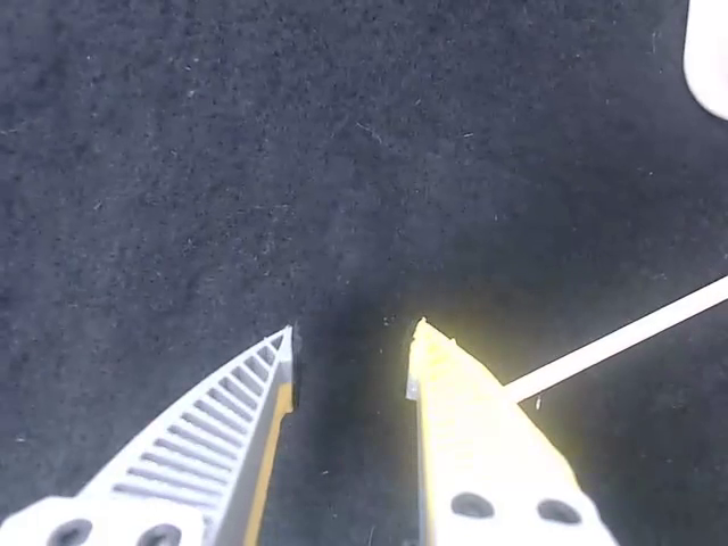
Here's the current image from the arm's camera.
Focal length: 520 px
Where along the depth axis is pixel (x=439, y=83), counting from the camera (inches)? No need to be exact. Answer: Approx. 6 inches.
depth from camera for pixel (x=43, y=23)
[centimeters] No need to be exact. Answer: Approx. 15 centimeters.
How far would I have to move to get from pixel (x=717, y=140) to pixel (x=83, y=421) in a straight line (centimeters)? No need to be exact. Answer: Approx. 21 centimeters.
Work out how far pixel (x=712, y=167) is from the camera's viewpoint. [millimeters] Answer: Approx. 165 millimeters.
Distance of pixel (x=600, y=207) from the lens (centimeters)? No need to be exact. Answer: Approx. 16 centimeters.
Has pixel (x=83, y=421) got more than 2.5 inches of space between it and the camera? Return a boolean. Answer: True
